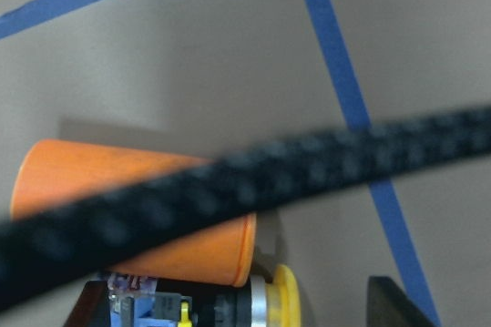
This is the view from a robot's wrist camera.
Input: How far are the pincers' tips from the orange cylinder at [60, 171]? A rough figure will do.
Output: about 78 millimetres
